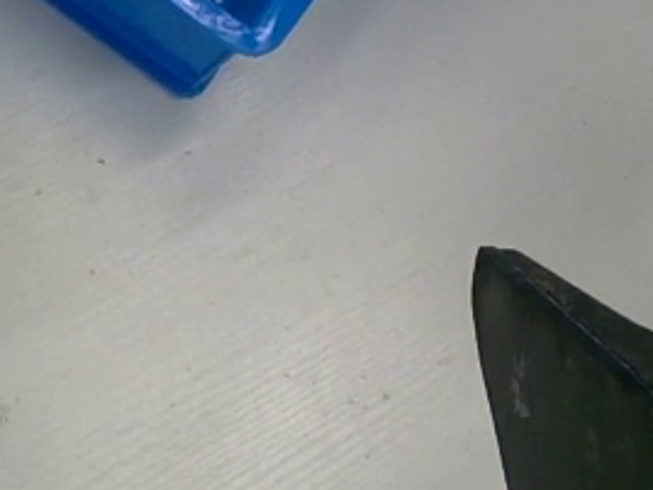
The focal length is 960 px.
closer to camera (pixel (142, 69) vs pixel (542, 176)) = pixel (142, 69)
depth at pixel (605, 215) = 0.425 meters
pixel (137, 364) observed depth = 0.346 meters
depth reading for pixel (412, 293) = 0.389 meters
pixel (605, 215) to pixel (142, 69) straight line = 0.210 meters
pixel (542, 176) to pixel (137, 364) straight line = 0.188 meters
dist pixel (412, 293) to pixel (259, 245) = 0.066 meters
